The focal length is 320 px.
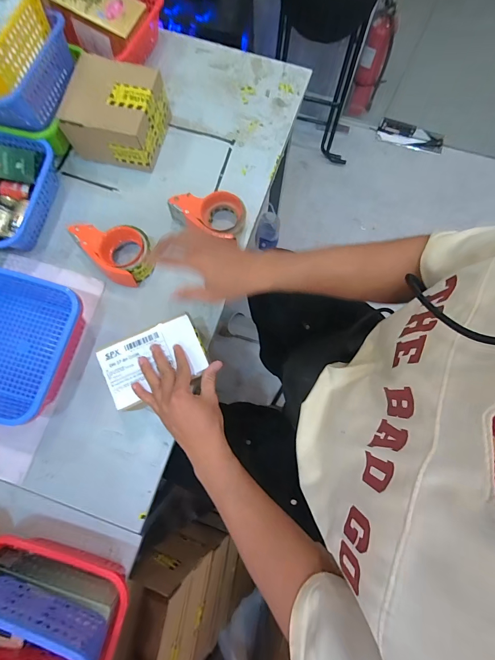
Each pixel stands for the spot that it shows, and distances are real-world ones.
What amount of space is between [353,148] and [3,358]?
164.1 cm

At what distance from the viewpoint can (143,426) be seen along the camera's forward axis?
56.8 cm

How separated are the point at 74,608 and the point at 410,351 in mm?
521

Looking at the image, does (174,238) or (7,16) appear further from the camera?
(7,16)

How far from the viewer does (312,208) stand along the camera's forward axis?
1.527 meters

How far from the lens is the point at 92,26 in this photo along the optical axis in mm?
632

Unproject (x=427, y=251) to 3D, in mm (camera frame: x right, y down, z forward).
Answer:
(218, -95, 393)

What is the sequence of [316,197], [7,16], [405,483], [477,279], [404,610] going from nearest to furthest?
[404,610] < [405,483] < [477,279] < [7,16] < [316,197]

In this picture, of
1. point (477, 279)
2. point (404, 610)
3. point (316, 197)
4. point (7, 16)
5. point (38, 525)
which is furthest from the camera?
point (316, 197)

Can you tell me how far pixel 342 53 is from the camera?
3.943 feet

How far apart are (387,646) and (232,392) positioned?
109.1 centimetres

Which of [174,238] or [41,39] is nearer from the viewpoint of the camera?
[174,238]

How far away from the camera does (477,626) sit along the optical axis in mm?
168

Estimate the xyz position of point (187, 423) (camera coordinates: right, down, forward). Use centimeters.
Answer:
(-7.9, 12.3, 42.9)

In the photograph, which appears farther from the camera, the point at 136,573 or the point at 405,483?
the point at 136,573

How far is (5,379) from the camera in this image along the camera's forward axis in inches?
21.39

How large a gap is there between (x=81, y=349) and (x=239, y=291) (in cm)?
33.4

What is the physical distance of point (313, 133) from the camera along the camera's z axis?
1.568m

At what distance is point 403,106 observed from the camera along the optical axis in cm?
163.7

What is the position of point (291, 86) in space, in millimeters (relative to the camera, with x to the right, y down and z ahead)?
(97, -545, 723)

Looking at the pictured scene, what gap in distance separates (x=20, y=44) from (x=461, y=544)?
83.9cm

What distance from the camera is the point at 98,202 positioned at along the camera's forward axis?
65.8cm

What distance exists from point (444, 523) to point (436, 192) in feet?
5.768
